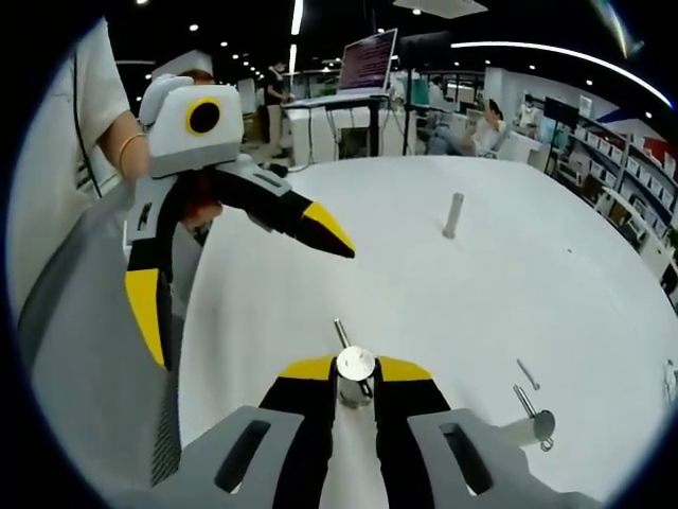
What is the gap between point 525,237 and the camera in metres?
0.292

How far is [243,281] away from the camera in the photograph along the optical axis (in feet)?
0.749

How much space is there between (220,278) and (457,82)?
239.95 inches

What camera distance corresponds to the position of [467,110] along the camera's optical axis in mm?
2708

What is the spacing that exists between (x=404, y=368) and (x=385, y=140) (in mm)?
2136

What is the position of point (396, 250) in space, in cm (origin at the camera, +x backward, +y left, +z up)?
(-26.6, -5.6, 0.9)

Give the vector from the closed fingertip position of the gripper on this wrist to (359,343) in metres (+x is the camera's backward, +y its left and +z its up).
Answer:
(-0.051, -0.004, -0.008)

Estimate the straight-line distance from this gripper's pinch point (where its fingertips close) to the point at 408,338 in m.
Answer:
0.070

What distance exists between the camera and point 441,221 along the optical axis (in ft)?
1.039

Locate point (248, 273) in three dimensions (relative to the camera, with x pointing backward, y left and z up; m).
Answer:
(-0.239, 0.117, -0.017)

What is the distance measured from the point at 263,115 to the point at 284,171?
410.0cm

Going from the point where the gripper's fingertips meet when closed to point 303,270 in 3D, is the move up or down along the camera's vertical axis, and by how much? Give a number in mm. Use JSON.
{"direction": "up", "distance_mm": 48}

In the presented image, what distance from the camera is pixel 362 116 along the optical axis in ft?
5.785

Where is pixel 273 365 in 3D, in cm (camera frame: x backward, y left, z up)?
(-15.9, 6.2, -8.6)

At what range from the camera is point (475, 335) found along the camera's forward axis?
6.84 inches

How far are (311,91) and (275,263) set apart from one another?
4.779m

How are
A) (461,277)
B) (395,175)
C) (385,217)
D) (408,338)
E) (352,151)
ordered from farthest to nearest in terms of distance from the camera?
(352,151), (395,175), (385,217), (461,277), (408,338)

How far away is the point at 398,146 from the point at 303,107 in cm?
164.5

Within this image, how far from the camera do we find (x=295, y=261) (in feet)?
0.833

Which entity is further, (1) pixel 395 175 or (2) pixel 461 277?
(1) pixel 395 175

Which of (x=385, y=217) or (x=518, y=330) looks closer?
(x=518, y=330)

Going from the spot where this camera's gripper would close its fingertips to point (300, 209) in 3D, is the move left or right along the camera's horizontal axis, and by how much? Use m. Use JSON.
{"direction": "left", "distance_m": 0.039}

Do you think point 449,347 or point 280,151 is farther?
point 280,151

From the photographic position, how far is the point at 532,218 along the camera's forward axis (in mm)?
339

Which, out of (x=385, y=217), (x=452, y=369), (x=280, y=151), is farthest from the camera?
(x=280, y=151)

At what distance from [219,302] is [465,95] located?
6073 mm

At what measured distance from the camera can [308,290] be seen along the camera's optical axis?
0.221 m
